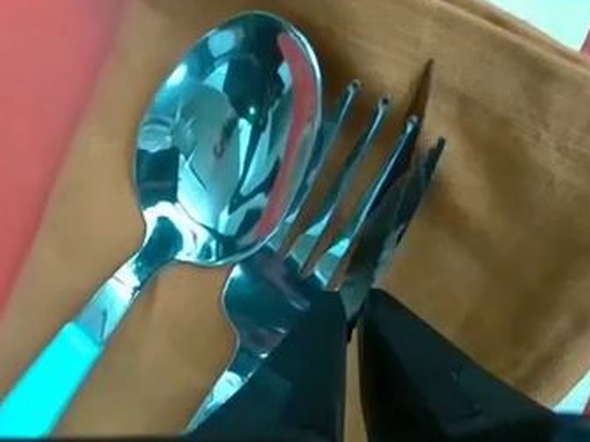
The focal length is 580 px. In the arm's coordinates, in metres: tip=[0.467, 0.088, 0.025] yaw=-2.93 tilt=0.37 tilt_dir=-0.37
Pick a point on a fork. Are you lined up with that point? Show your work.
Fork: at (265, 294)
Going straight down, the gripper lands at: (366, 282)
Gap right in the picture ≈ -0.020 m
Gap up in the picture ≈ -0.002 m
Picture right, in the arm's axes = (cos(yaw), sin(yaw)) = (cos(-2.93), sin(-2.93)) = (-0.978, -0.210)
Picture up, in the arm's axes = (-sin(yaw), cos(yaw)) = (0.210, -0.978)
Move = gap right × picture right + gap up × picture up = -0.020 × (-0.978, -0.210) + (-0.002) × (0.210, -0.978) = (0.019, 0.006) m
Goal = tip + move = (0.467, 0.088) + (0.019, 0.006) = (0.486, 0.094) m
Distance to move = √(0.019² + 0.006²) = 0.01992 m
Lined up (within 0.02 m)? 0.01992 < 0.02, so yes
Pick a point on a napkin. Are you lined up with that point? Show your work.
Napkin: at (564, 161)
Going straight down, the gripper lands at: (366, 282)
Gap right in the picture ≈ 0.037 m
Gap up in the picture ≈ 0.029 m
Picture right, in the arm's axes = (cos(yaw), sin(yaw)) = (cos(-2.93), sin(-2.93)) = (-0.978, -0.210)
Picture up, in the arm's axes = (-sin(yaw), cos(yaw)) = (0.210, -0.978)
Move = gap right × picture right + gap up × picture up = 0.037 × (-0.978, -0.210) + 0.029 × (0.210, -0.978) = (-0.030, -0.036) m
Goal = tip + move = (0.467, 0.088) + (-0.030, -0.036) = (0.437, 0.052) m
Distance to move = √((-0.030)² + (-0.036)²) = 0.047 m
Lined up (within 0.02 m)? 0.047 ≥ 0.02, so no
